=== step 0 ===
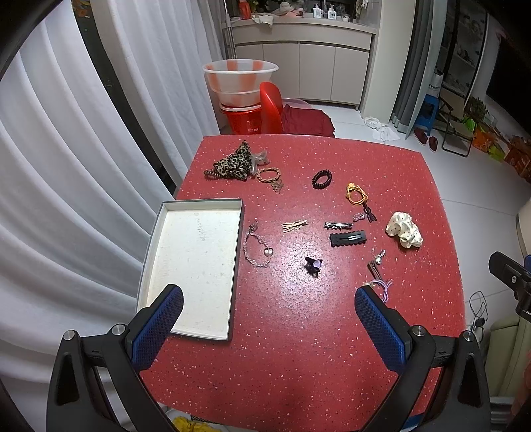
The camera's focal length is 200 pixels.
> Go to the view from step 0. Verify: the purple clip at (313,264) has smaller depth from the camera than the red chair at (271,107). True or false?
True.
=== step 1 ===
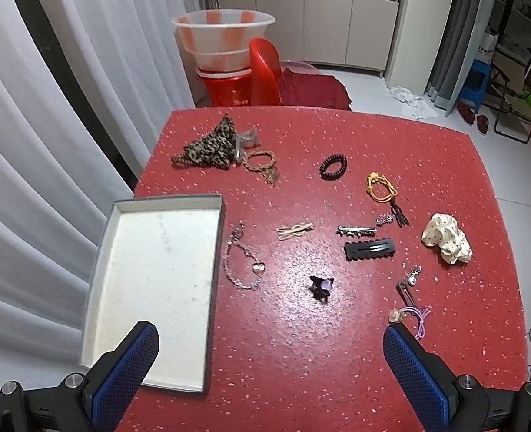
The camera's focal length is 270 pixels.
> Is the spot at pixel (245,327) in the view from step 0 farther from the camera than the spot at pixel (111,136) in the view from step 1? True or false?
False.
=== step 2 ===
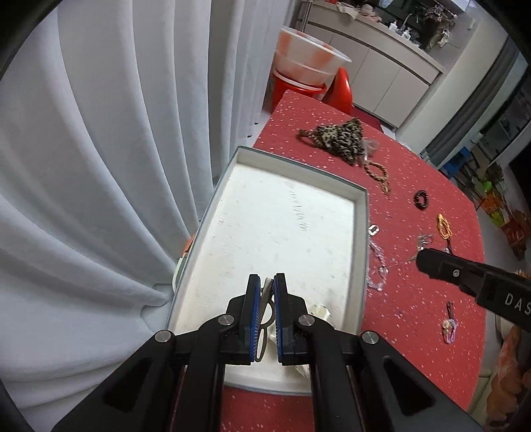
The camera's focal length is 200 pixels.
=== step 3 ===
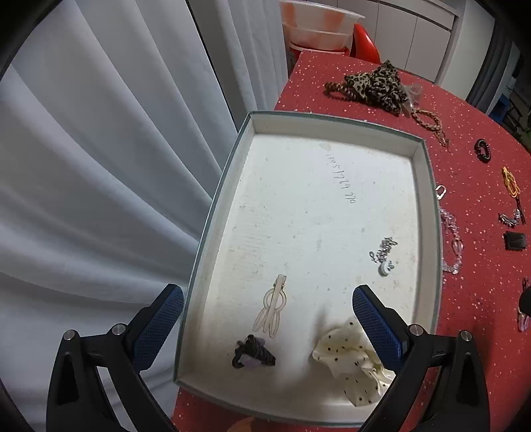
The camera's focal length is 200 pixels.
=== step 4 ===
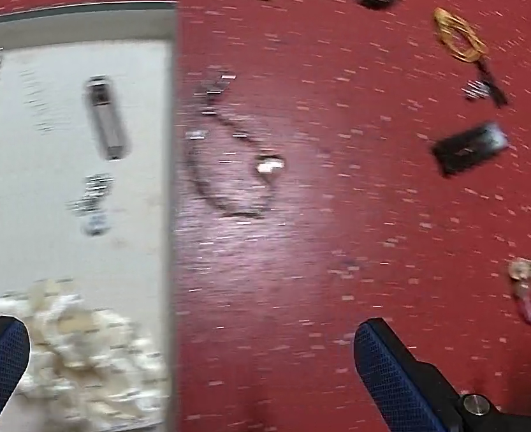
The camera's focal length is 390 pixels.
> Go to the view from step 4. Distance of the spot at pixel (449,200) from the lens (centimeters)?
27.2
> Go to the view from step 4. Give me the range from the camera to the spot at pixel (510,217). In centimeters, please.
28.2
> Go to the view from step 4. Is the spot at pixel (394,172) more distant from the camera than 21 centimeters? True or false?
True.
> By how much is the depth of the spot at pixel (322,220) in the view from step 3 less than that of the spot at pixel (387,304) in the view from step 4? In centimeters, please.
5.0
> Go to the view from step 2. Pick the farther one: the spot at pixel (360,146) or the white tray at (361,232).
spot at pixel (360,146)
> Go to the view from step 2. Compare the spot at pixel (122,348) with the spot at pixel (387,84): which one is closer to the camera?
spot at pixel (122,348)
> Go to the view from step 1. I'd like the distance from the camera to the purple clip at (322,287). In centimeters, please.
34.3
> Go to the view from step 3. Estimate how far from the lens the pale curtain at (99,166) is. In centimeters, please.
17.7
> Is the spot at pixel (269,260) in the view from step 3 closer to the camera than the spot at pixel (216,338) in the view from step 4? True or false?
True.
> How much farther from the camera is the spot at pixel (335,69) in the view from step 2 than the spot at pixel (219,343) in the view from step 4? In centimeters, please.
58.8
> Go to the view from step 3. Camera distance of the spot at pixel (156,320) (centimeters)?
7.6
